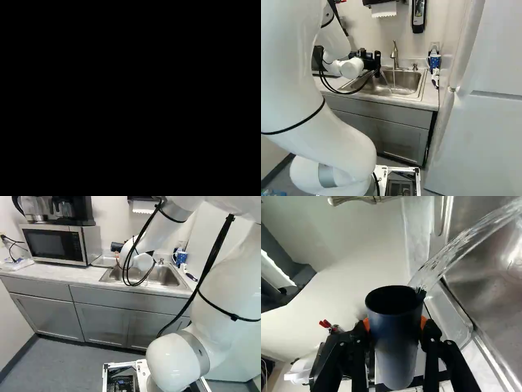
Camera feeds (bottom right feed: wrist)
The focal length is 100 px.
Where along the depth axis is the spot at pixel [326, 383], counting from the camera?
Approx. 3.2 inches
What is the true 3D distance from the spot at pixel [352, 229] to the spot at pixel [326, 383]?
Approx. 17.6 inches
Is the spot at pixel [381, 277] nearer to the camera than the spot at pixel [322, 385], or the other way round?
The spot at pixel [322, 385]
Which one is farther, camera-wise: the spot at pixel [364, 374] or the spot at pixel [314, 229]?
The spot at pixel [314, 229]
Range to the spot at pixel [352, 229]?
Approx. 15.1 inches
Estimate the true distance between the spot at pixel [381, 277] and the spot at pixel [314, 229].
Approx. 12.4 inches
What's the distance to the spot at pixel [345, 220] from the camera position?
Approx. 14.3 inches
